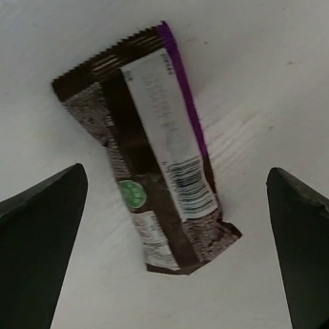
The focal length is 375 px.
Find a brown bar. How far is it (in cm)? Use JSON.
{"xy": [148, 173], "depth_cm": 18.0}
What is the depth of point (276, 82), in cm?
20.4
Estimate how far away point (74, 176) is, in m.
0.133
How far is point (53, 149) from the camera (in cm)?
19.0
